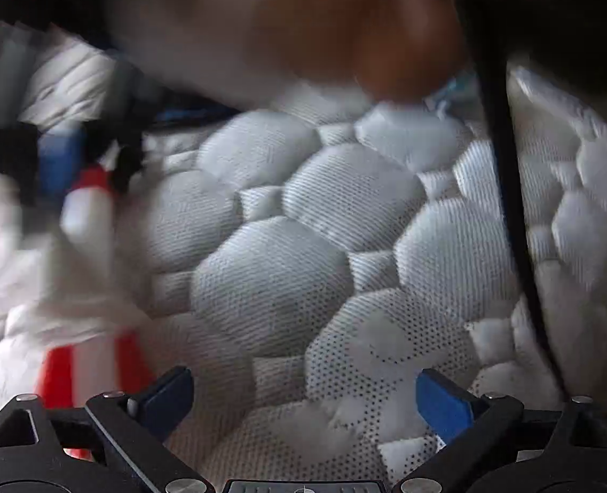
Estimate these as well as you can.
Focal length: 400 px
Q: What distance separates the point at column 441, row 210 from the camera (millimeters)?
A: The camera is 211 mm from the point at column 441, row 210.
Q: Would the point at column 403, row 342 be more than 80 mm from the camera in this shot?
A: yes
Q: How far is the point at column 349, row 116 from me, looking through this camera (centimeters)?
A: That's 25.7 cm.
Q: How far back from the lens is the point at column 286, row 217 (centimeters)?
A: I'd estimate 21.2 cm.
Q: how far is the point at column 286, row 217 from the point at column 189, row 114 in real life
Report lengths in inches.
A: I get 4.3 in.
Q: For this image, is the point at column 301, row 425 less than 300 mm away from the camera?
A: yes
